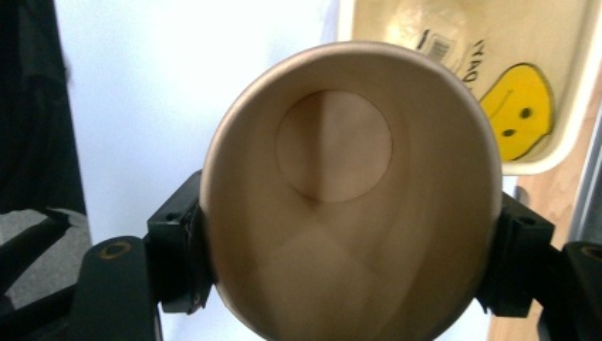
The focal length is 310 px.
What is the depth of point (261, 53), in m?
0.317
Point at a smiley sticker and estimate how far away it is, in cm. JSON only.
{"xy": [514, 110], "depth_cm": 23.8}
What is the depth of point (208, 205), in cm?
7.3
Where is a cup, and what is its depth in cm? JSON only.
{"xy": [348, 192], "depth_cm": 14.9}
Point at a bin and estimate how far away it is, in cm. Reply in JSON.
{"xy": [561, 142], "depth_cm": 20.0}
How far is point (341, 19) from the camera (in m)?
0.180
